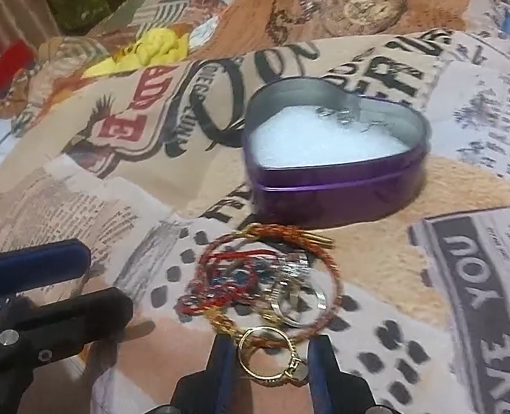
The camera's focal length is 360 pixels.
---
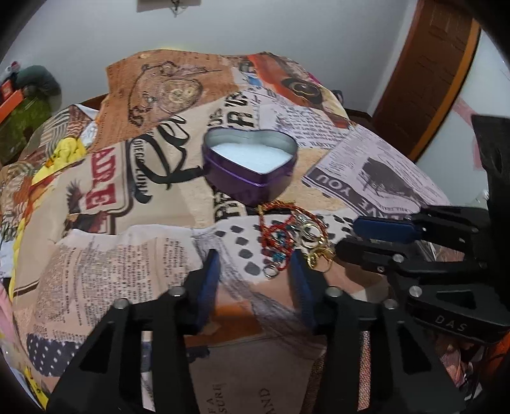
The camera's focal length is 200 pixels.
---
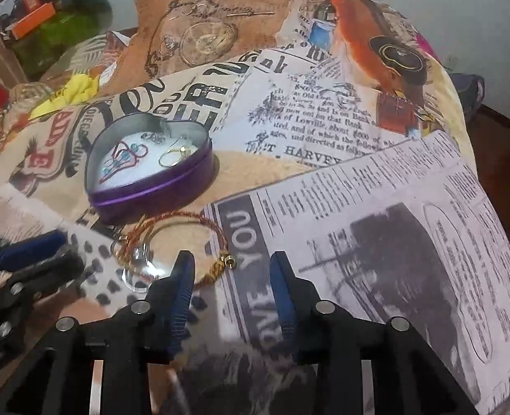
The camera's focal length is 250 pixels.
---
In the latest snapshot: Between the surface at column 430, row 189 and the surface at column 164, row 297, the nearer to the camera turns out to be the surface at column 164, row 297.
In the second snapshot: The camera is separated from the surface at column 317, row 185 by 21 centimeters.
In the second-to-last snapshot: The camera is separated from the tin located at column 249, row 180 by 16 centimeters.
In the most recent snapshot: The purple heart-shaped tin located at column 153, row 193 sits 16 centimeters from the camera.
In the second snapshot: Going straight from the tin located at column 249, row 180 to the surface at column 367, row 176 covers 18 centimeters.
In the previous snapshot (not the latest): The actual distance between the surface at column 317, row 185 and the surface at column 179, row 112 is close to 39 centimeters.
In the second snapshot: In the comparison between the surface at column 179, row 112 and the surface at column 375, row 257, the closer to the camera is the surface at column 375, row 257.
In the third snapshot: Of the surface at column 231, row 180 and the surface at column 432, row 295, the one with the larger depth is the surface at column 231, row 180.
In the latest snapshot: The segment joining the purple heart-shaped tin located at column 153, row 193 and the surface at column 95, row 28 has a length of 183 centimeters.
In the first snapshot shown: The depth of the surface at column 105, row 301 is 12 centimeters.
